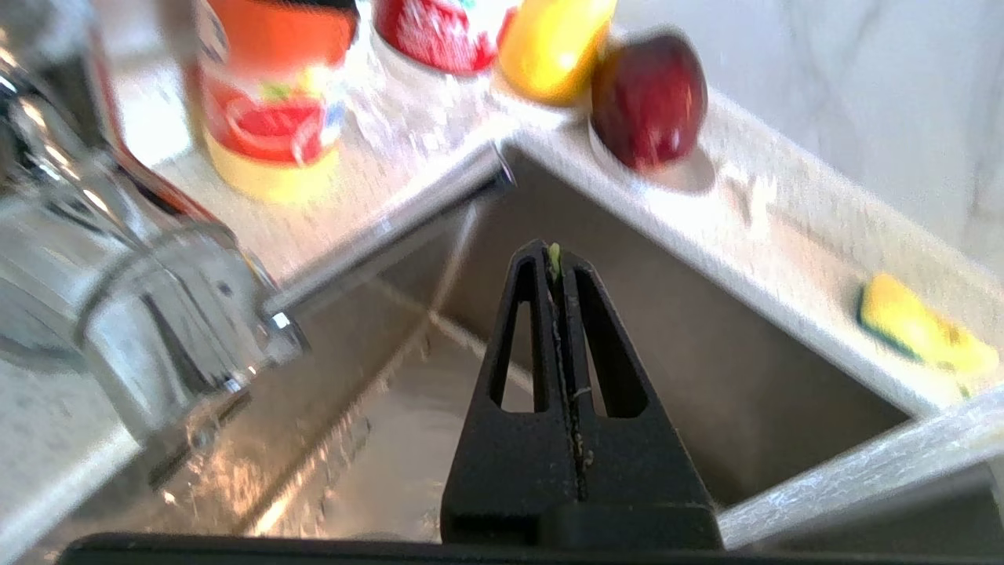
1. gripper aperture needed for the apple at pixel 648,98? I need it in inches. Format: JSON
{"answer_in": 3.2}
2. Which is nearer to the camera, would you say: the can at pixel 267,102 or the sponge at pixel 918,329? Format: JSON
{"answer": "can"}
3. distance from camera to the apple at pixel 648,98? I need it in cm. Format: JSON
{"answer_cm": 33.9}
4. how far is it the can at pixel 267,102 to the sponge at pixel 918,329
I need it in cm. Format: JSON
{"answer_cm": 43.8}
